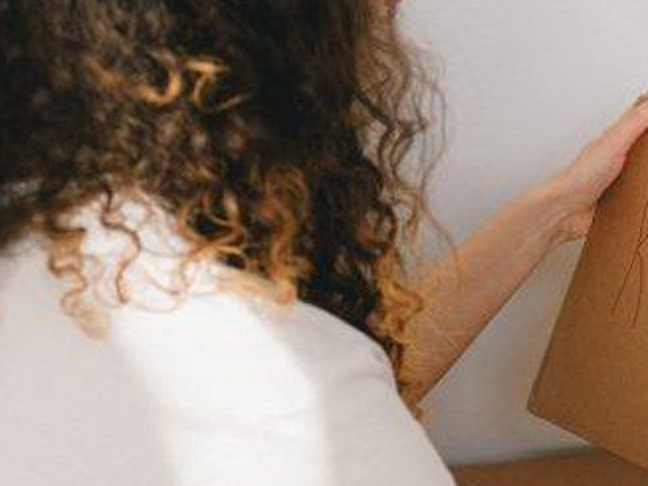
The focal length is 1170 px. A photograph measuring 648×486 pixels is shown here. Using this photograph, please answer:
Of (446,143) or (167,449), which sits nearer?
(167,449)

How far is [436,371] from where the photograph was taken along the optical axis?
922 mm

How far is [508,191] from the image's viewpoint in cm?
103

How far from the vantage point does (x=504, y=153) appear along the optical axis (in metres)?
1.01

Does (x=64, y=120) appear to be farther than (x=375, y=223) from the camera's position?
No

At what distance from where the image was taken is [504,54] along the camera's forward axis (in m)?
0.98

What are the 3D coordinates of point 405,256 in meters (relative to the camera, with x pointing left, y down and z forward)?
(-0.07, 0.01, 1.04)

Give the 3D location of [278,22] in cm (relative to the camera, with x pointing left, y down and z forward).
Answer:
(2, -10, 56)

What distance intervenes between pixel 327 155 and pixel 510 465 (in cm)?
58

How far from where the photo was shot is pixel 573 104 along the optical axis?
100 cm

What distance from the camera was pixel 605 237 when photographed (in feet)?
2.71

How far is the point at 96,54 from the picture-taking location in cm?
53

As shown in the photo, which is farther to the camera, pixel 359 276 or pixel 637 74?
pixel 637 74

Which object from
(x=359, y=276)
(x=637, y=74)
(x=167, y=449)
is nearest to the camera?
(x=167, y=449)

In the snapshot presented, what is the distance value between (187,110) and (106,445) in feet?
0.50

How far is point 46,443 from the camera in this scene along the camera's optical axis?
1.70 feet

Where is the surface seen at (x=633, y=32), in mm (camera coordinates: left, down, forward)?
(-261, -179, 976)

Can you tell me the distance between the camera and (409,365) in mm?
912

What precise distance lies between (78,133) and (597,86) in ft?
1.88

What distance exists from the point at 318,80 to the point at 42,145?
0.13 m

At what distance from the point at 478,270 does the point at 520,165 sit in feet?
0.48

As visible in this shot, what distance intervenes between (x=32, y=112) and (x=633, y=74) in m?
0.60

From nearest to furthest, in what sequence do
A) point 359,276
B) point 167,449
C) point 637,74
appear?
1. point 167,449
2. point 359,276
3. point 637,74
